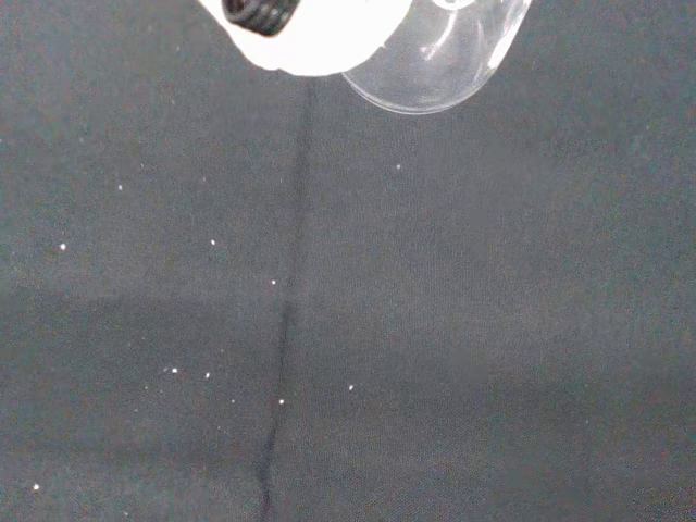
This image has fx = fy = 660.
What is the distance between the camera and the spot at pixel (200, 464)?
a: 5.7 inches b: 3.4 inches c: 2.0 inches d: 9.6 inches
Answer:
d
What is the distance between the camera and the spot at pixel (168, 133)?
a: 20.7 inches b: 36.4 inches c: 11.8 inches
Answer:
c
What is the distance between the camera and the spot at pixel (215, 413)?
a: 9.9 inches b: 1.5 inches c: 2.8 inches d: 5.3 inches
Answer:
a
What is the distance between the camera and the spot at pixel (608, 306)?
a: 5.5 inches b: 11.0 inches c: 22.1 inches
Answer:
b
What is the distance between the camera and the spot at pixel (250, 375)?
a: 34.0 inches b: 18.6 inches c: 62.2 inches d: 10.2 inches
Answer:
d
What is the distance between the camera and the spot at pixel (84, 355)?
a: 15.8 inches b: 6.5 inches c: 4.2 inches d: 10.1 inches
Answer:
d
